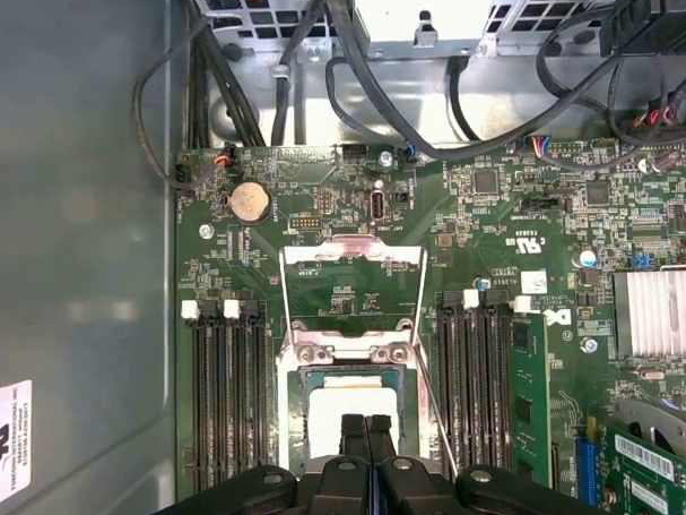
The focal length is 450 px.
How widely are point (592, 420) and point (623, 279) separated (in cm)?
7.1

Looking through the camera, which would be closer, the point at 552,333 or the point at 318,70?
the point at 552,333

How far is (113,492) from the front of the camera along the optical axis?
171 mm

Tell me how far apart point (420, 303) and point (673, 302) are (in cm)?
12.3

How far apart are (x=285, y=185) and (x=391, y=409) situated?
125 millimetres

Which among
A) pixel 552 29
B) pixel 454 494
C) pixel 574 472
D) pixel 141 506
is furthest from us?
pixel 552 29

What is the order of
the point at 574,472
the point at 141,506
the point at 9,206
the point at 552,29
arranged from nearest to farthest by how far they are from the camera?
the point at 9,206, the point at 141,506, the point at 574,472, the point at 552,29

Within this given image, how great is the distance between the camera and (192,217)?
234 mm

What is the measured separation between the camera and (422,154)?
0.235 metres

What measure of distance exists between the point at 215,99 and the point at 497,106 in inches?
6.27

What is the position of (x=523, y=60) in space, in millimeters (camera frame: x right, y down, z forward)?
(103, -112, 253)

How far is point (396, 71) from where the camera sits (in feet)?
0.830

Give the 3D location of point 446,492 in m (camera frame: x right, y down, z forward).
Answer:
(0.023, 0.052, 0.098)

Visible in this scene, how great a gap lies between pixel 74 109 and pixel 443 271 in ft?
0.570

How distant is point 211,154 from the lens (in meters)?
0.236

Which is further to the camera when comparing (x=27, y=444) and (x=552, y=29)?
(x=552, y=29)

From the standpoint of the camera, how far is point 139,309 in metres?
0.198

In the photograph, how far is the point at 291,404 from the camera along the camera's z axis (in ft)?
0.736

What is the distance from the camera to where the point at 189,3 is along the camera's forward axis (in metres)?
0.224

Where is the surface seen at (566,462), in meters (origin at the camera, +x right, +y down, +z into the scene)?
(0.112, 0.102, 0.222)

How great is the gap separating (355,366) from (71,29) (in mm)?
180

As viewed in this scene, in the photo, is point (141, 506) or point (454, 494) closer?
point (454, 494)

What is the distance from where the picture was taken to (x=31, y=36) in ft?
0.435
